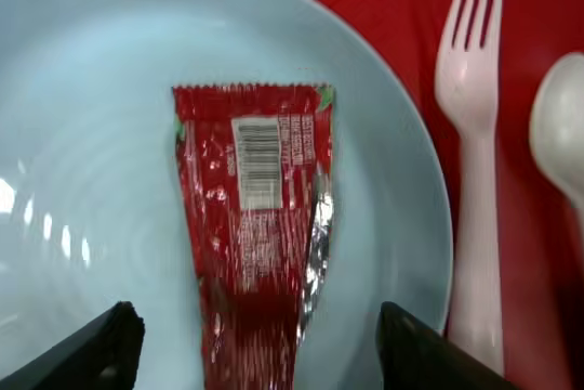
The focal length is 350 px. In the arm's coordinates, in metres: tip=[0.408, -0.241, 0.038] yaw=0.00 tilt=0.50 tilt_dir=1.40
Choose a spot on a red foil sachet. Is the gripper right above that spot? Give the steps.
Red foil sachet: at (254, 218)
Where the gripper would land: (250, 294)
Gap right in the image ≈ 0.001 m
Gap up in the image ≈ 0.027 m
Image right, in the arm's axes = (cos(yaw), sin(yaw)) = (cos(0.00), sin(0.00)) = (1.000, 0.000)
Image up, in the arm's axes = (-sin(yaw), cos(yaw)) = (0.000, 1.000)
Move = gap right × image right + gap up × image up = 0.001 × (1.000, 0.000) + 0.027 × (0.000, 1.000) = (0.001, 0.027) m
Target = tip + move = (0.408, -0.241) + (0.001, 0.027) = (0.409, -0.214) m
Length of the move = √(0.001² + 0.027²) = 0.027 m
Lined up (within 0.02 m)? 0.027 ≥ 0.02, so no
